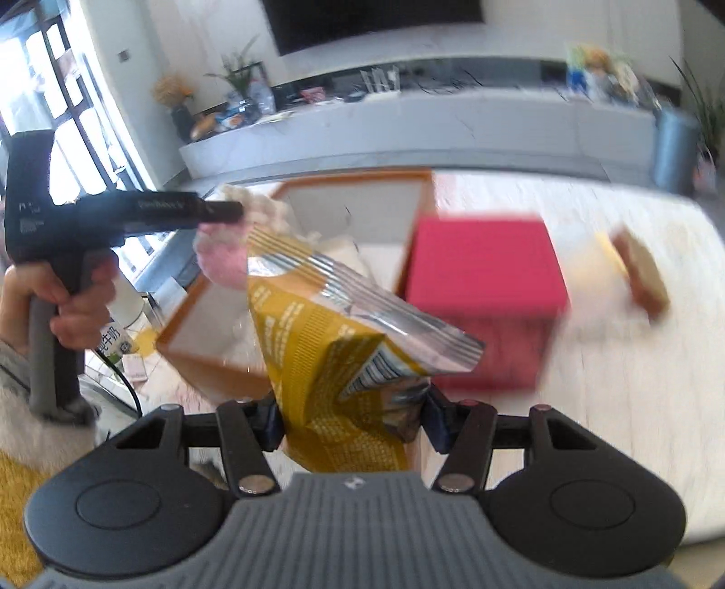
<question>Can you tell how far the spot at (454, 32) is from the camera?</question>
<answer>Roughly 129 centimetres</answer>
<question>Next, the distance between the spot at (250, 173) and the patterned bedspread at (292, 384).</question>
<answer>Not in view</answer>
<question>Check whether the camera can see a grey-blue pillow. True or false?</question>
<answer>False</answer>
<question>Tell me the distance between the camera and the spot at (492, 170).</question>
<answer>Roughly 139 centimetres</answer>
